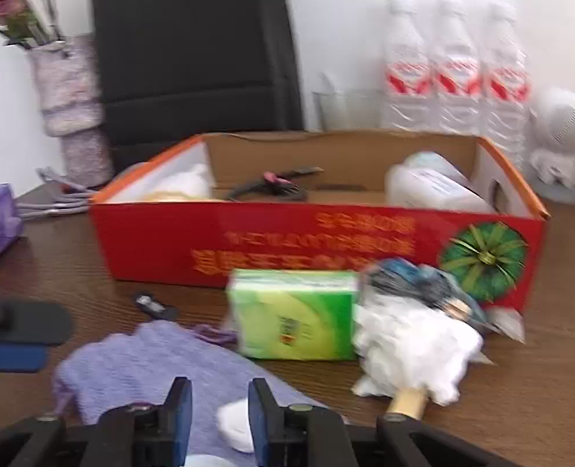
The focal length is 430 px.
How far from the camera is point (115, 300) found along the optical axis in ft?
1.009

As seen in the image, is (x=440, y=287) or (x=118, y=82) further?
(x=118, y=82)

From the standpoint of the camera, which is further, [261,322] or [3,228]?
[3,228]

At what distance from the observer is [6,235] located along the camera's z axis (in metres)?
0.420

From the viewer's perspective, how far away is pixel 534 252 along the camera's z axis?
239 mm

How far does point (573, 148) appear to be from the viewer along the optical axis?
1.411ft

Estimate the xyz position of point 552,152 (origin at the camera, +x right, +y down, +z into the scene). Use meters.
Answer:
(0.330, -0.108, 0.452)

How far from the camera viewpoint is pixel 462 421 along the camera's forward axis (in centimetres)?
18.6

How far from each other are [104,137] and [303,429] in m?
0.610

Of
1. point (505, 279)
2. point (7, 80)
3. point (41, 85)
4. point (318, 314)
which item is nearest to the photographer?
point (318, 314)

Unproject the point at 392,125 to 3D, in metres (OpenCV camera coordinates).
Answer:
(0.130, -0.133, 0.505)

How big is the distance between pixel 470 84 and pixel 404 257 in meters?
0.305

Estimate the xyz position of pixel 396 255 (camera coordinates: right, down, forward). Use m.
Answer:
(0.069, 0.012, 0.265)

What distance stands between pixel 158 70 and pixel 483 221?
43.0 cm

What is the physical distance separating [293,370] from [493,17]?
0.470 metres

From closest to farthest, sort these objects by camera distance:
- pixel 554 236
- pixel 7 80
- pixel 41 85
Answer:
pixel 554 236
pixel 41 85
pixel 7 80

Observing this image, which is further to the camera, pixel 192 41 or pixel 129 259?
pixel 192 41

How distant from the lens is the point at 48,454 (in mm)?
64

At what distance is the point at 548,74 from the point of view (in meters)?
0.459

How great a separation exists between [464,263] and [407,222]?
0.154 feet

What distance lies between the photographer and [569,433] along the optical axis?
16.7 centimetres

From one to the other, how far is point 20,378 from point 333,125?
44.6 cm

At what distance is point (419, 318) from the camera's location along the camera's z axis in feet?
0.686
